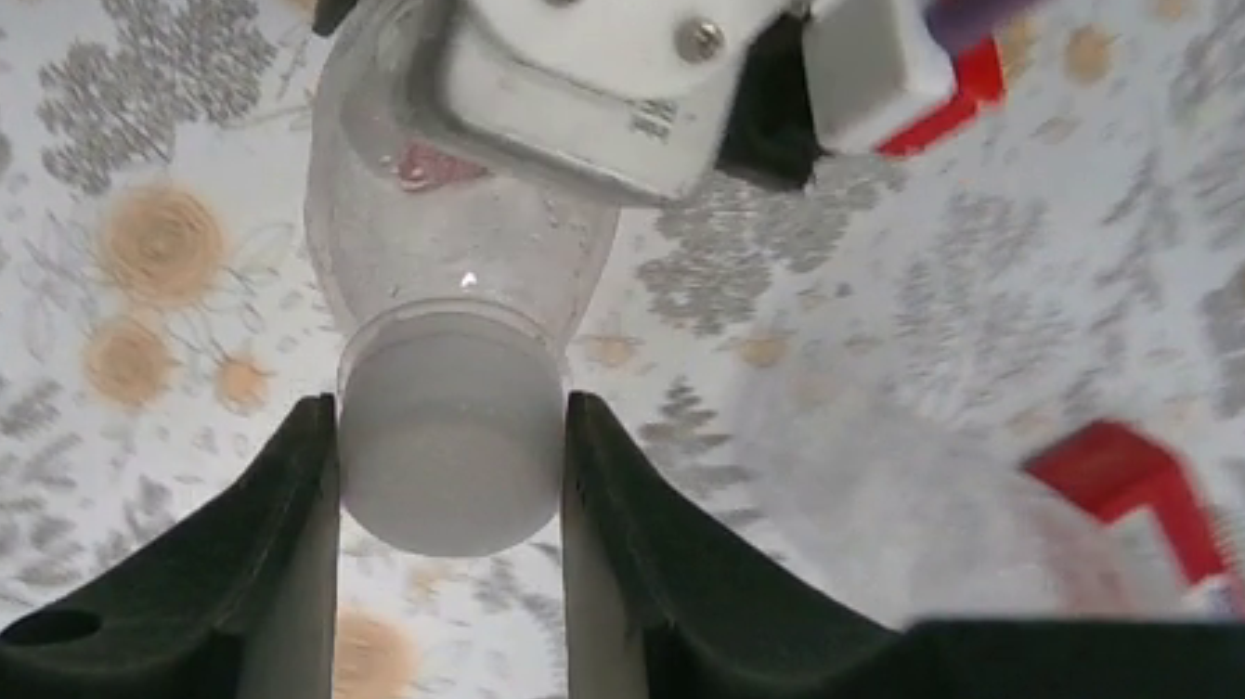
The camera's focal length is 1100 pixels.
To reach the pale whitish cap at pixel (452, 399) in this image, which way should the bottle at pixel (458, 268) go vertically?
(A) down (B) up
A

Is the width of the pale whitish cap at pixel (452, 399) greater than 47 mm?
(A) No (B) Yes
A

